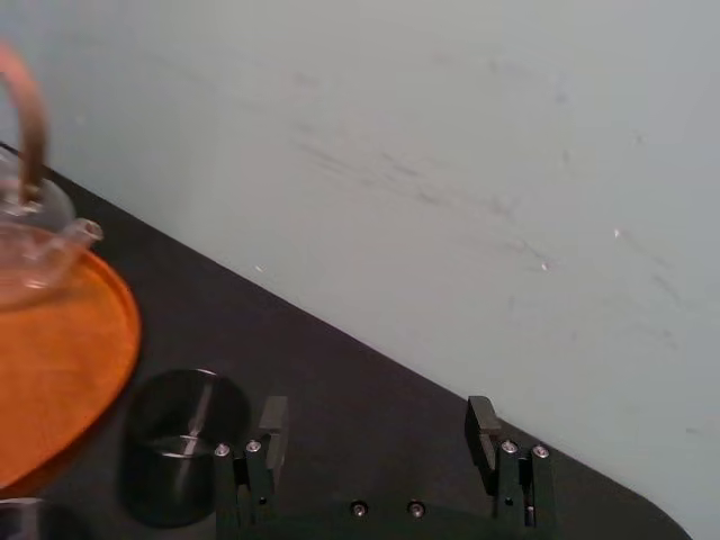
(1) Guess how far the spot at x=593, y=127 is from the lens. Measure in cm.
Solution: Approximately 34.9 cm.
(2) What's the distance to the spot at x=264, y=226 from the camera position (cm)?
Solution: Approximately 48.2 cm.
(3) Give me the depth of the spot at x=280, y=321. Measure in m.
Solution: Approximately 0.448 m.
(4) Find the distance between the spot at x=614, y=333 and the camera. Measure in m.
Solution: Approximately 0.390 m.
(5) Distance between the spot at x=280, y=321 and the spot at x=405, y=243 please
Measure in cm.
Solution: Approximately 14.7 cm.
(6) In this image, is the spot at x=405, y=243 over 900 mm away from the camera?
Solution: No.
